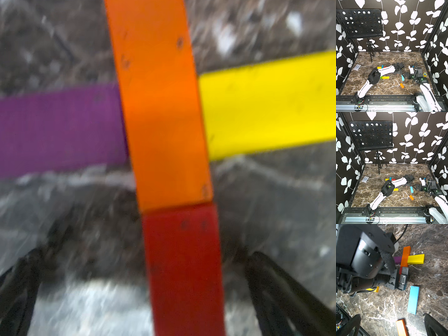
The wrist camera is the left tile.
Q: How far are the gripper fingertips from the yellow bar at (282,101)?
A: Close to 8.6 centimeters.
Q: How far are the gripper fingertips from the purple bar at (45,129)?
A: Close to 6.7 centimeters.
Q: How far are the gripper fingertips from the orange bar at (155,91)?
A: Close to 7.1 centimeters.
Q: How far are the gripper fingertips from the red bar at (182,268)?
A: Close to 2.2 centimeters.
